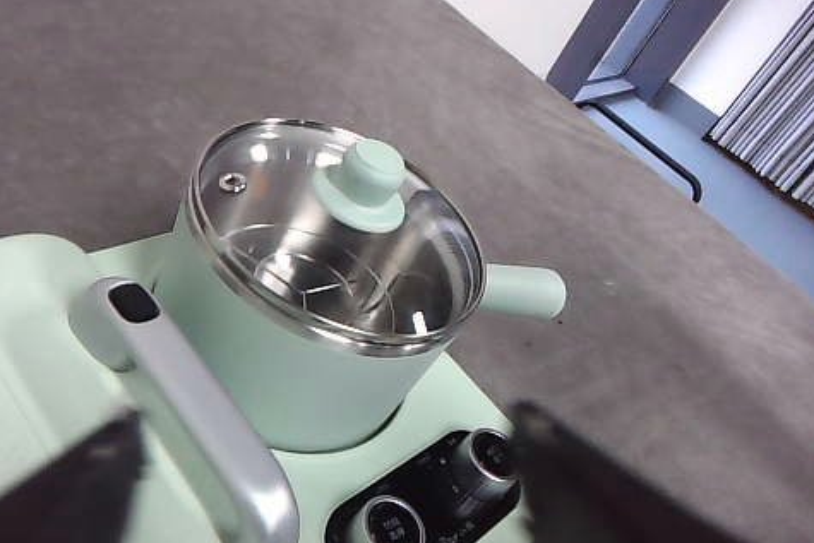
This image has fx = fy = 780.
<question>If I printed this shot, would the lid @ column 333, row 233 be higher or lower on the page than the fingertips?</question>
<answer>higher</answer>
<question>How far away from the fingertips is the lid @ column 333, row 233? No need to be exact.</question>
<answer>257 mm</answer>
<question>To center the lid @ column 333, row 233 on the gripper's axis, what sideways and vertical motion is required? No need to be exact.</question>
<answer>1 mm to the right and 57 mm down</answer>
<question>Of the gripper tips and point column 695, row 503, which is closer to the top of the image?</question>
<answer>the gripper tips</answer>
